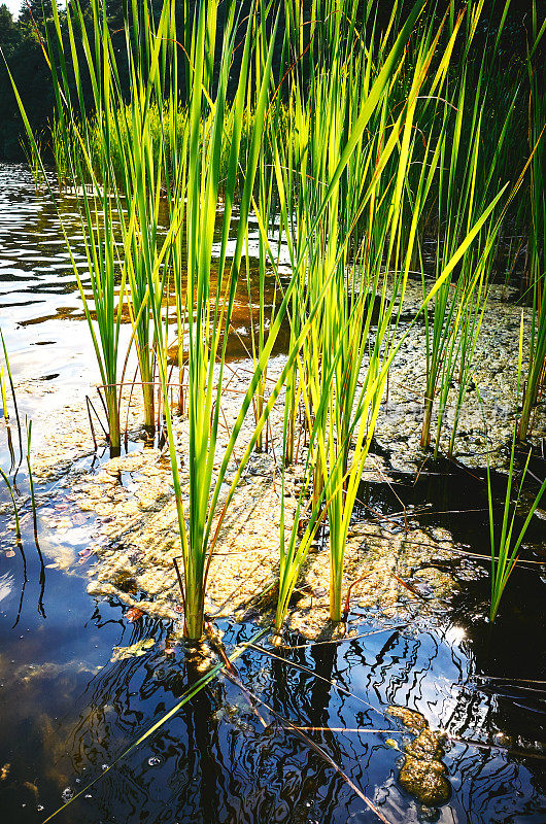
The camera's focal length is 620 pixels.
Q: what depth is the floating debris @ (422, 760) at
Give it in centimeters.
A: ~106.9 cm
